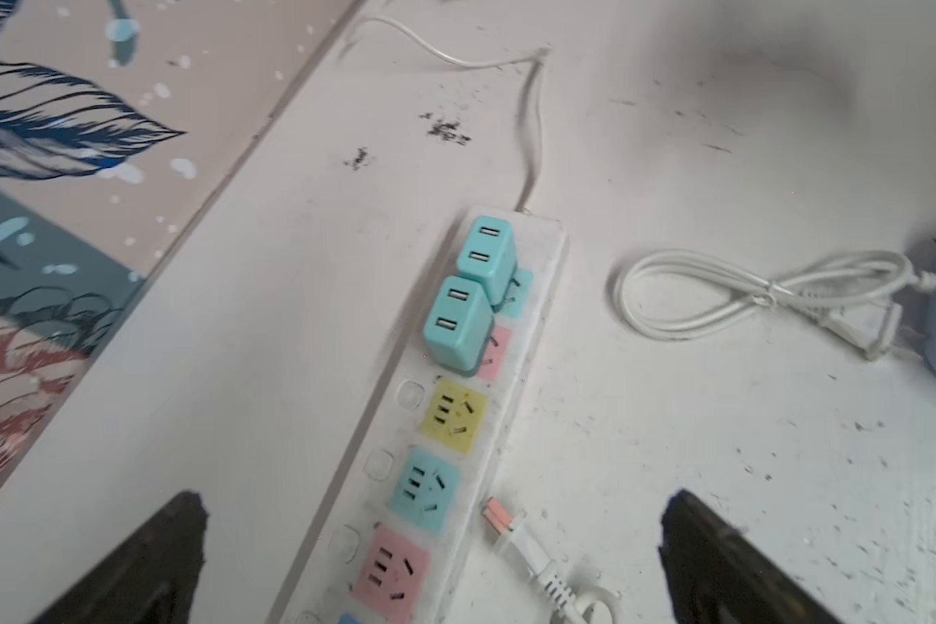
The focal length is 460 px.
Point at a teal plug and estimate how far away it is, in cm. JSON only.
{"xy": [457, 327], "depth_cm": 25.7}
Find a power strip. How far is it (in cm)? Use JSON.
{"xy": [366, 607], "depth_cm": 24.2}
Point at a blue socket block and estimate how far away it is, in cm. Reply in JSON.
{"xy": [485, 261], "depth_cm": 27.5}
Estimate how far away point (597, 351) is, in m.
0.304
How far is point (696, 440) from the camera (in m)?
0.263
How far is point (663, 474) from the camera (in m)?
0.260
